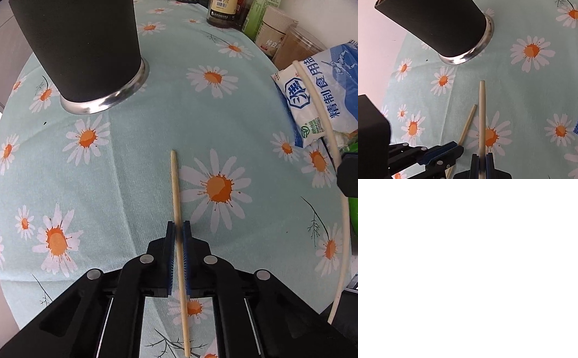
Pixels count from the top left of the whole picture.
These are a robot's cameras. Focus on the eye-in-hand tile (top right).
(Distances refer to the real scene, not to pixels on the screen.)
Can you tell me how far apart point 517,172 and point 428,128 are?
6.44 inches

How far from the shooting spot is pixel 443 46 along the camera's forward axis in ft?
0.855

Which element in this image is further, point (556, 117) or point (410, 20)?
point (410, 20)

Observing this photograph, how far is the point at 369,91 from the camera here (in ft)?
4.429

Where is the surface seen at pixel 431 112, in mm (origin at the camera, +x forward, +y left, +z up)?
(283, 63, -38)

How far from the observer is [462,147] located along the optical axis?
0.715 ft

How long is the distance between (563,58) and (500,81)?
93 millimetres

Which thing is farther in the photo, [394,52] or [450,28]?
[394,52]

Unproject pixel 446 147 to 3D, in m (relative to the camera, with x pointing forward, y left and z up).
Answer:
(0.213, 0.029, -0.075)

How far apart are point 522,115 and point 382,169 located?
0.541ft

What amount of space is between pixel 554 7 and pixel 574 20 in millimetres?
44

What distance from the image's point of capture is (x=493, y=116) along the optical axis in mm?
218

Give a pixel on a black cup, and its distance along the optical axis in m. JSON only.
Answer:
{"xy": [433, 14], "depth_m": 0.202}

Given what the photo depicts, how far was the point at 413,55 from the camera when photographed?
0.382m

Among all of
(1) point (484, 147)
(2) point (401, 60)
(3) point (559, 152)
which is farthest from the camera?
(2) point (401, 60)

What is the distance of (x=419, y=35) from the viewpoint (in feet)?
0.792

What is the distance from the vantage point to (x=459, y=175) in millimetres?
90

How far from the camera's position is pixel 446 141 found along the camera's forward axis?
24.5 cm
